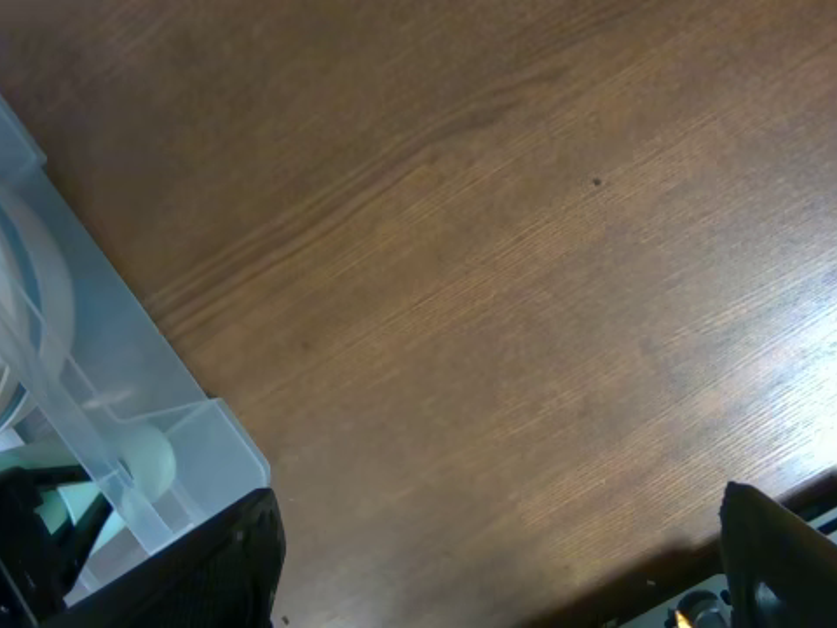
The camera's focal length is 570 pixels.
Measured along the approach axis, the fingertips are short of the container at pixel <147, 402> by 10.4 inches.
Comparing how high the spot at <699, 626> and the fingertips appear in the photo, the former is lower.
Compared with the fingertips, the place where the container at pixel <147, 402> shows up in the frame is higher.
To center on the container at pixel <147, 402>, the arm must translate left.
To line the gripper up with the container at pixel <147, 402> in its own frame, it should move 9.7 inches left and 6.1 inches down.
